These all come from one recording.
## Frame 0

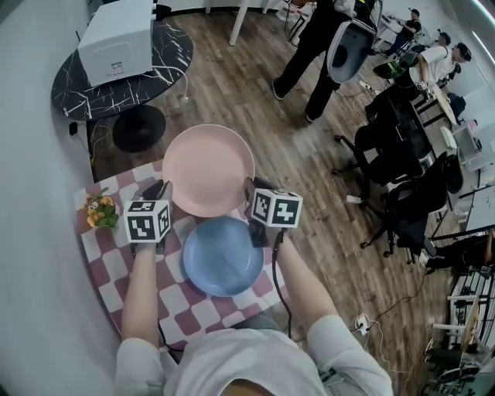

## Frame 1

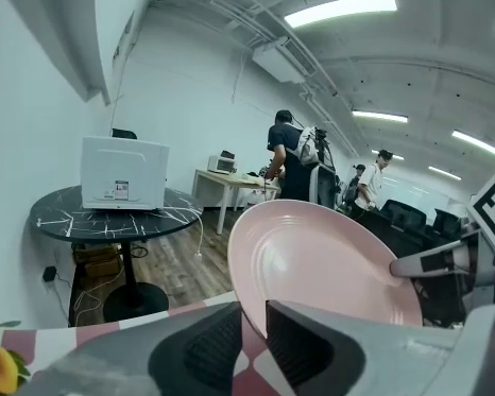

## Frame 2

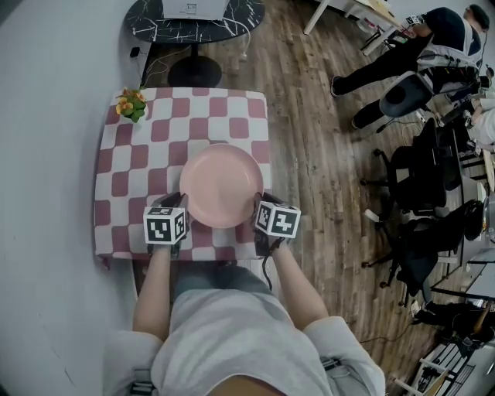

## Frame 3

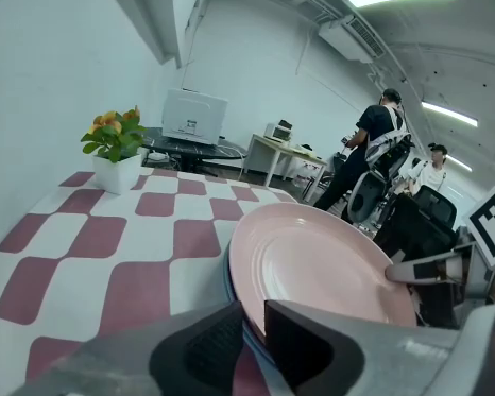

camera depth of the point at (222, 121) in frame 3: 77cm
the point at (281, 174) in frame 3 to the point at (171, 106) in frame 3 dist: 287cm
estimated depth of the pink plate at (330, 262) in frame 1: 16cm
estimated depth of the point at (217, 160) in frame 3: 277cm
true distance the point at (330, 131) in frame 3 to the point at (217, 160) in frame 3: 244cm
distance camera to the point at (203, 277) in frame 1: 119cm
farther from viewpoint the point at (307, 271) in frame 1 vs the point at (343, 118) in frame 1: the point at (343, 118) in frame 1
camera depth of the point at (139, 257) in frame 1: 121cm
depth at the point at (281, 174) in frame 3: 335cm
